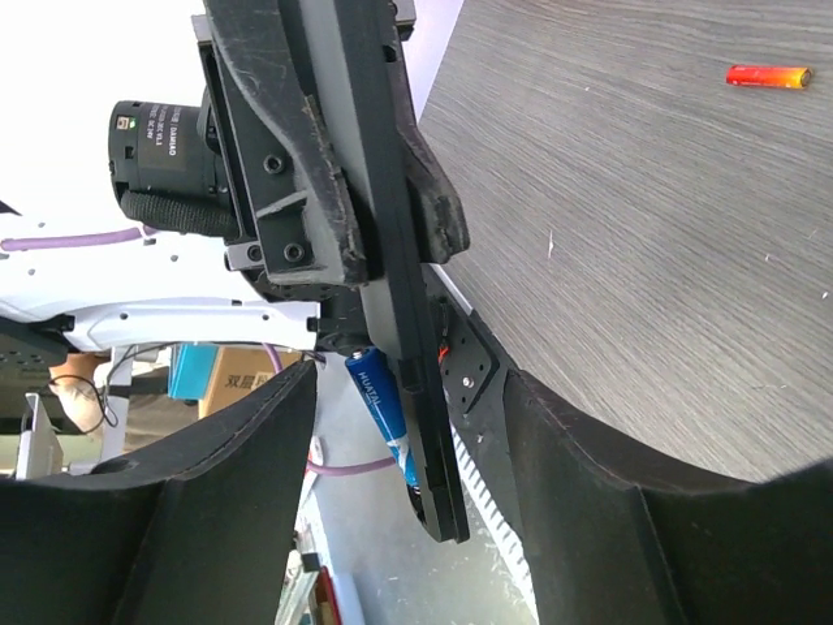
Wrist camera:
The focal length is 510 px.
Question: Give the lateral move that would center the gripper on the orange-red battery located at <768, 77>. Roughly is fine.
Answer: 19 cm to the right

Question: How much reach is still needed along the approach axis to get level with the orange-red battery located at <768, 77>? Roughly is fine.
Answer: 19 cm

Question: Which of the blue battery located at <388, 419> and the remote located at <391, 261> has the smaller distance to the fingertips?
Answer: the blue battery

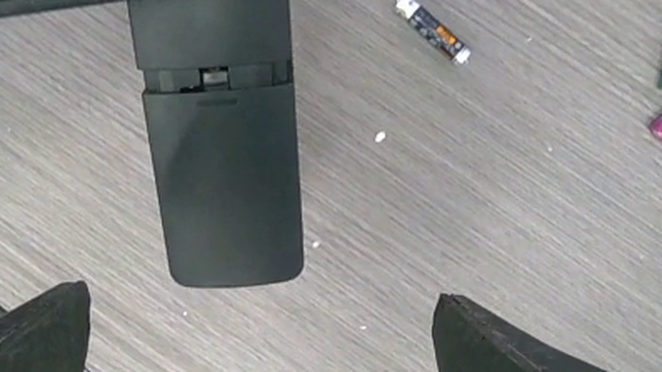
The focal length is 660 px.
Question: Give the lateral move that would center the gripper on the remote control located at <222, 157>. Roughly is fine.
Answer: 1 cm to the left

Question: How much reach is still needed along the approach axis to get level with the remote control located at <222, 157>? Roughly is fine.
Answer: 4 cm

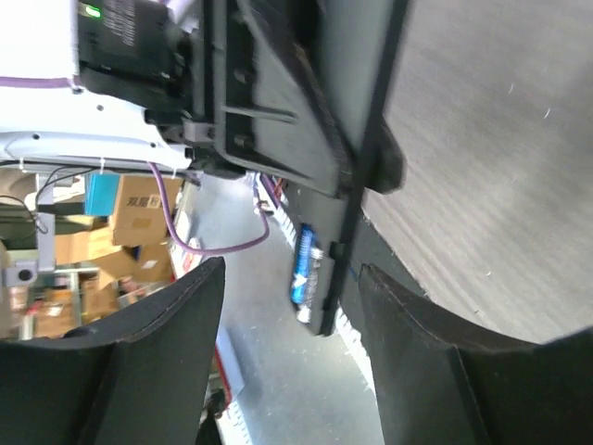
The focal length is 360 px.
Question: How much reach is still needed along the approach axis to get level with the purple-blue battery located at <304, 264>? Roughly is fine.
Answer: 1 cm

